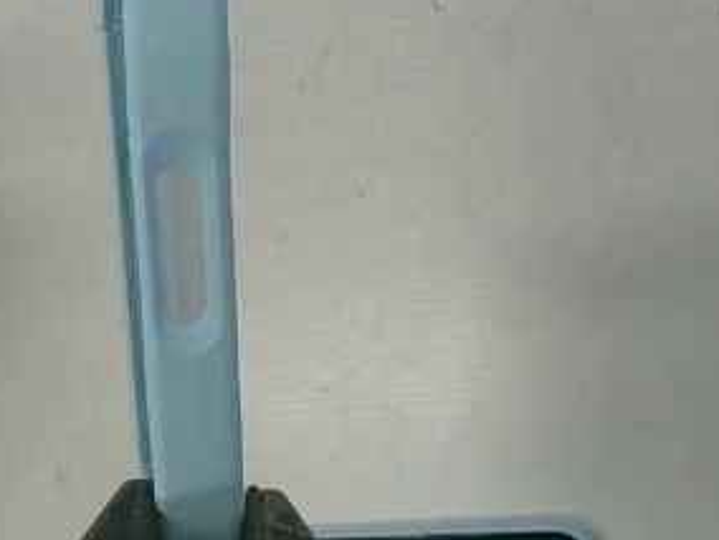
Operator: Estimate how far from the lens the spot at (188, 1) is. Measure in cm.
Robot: 11.2cm
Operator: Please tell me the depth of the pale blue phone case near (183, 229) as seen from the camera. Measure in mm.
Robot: 117mm
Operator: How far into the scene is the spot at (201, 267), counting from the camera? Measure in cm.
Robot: 11.9cm
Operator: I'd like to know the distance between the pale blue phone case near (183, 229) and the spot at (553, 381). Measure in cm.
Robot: 29.3cm
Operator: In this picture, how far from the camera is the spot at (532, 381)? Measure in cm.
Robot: 39.3cm
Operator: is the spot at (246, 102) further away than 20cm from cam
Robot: Yes
